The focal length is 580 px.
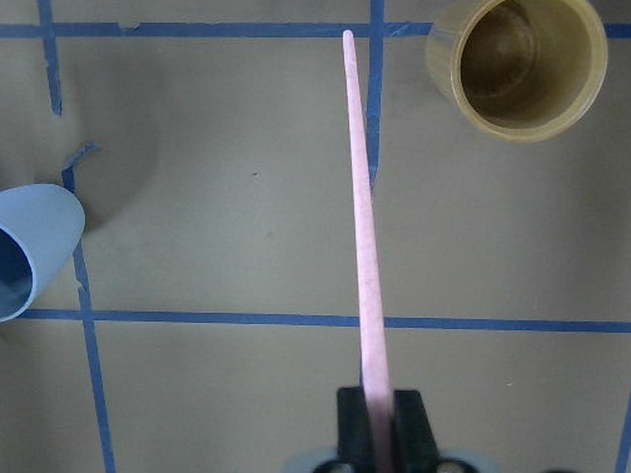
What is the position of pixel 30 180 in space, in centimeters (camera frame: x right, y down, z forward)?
(-23.2, -4.6, 48.2)

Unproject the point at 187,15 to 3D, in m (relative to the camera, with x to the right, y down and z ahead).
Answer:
(-0.094, -0.162, 0.425)

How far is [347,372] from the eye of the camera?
1.713ft

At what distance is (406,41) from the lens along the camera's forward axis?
42.0cm

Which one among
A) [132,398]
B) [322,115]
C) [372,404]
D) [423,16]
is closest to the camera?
[372,404]

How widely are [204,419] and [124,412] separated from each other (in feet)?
0.247

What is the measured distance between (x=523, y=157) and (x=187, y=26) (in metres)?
0.273

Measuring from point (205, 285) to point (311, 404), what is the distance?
0.147 meters

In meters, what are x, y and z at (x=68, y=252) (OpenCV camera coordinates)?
(-0.188, 0.012, 0.451)

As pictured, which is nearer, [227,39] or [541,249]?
[227,39]

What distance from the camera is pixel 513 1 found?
15.17 inches

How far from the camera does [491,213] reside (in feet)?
1.510

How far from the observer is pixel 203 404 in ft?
1.792

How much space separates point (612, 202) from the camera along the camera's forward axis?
44.9 cm

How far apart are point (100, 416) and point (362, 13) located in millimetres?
430

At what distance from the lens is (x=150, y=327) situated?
0.521 m

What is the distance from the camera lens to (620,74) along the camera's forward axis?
0.416 m

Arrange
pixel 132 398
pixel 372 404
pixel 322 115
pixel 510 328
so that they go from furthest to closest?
1. pixel 132 398
2. pixel 510 328
3. pixel 322 115
4. pixel 372 404

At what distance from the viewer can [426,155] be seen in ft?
1.471

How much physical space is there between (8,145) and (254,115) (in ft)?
0.663

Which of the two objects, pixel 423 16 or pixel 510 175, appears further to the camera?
pixel 510 175

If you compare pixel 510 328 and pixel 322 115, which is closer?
pixel 322 115

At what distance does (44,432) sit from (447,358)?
387 millimetres
